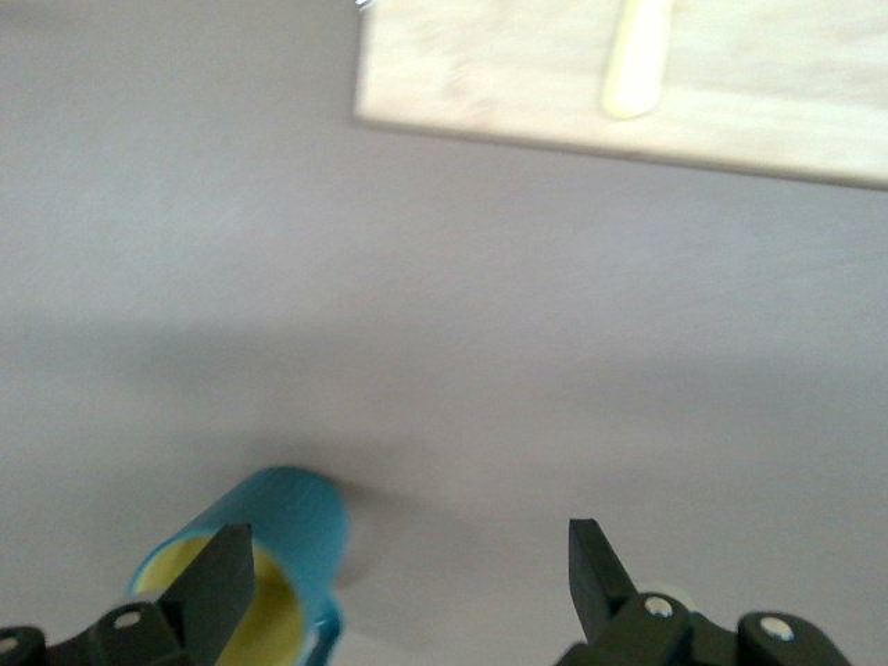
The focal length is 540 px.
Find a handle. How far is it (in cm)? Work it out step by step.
Location: (633, 82)
Edges: (612, 54), (665, 62)
Span in the image = √((665 - 612)² + (62 - 54)²) = 54 px
Physical span ≈ 3.0 cm
Distance from the camera = focal length · physical span / span in the image = 540 · 3.0 / 54 = 30.0 cm
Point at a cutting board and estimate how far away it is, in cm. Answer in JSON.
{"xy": [774, 83], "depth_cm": 29.2}
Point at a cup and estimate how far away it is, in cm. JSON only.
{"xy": [294, 512], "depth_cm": 28.0}
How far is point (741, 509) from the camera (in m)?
0.32
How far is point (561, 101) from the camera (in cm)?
29.0
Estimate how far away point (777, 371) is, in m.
0.31
